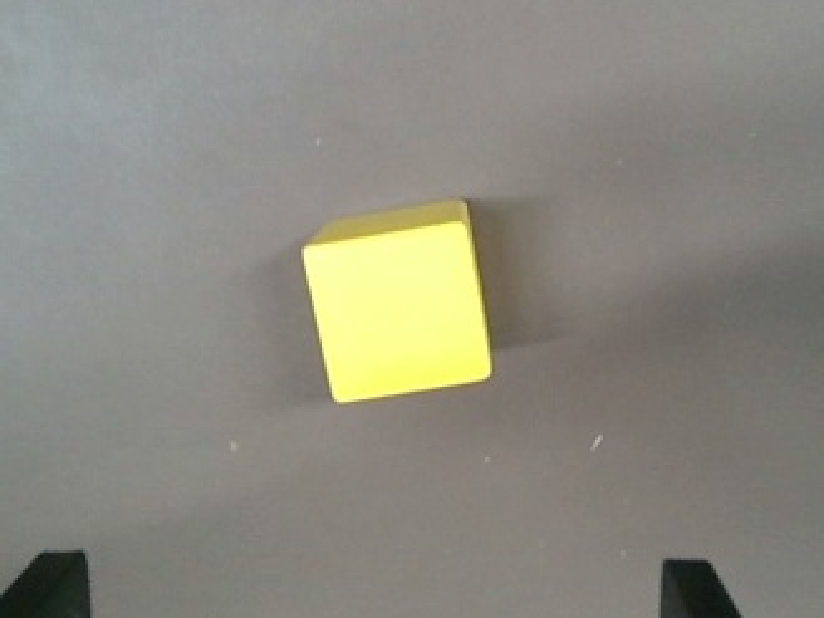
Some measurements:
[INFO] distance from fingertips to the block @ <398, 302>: 5.2 inches
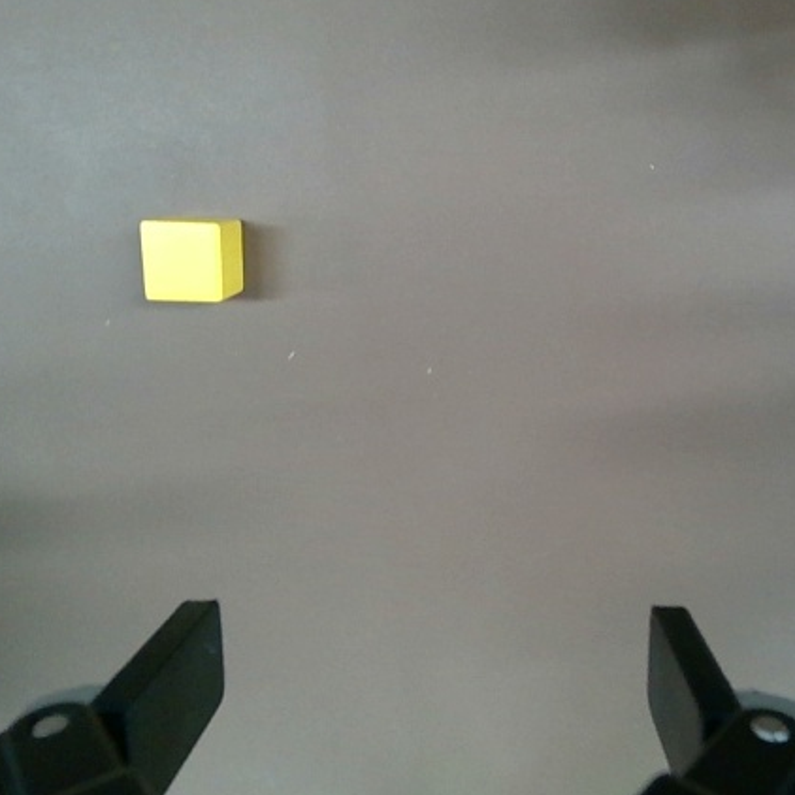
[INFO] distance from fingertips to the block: 14.3 inches
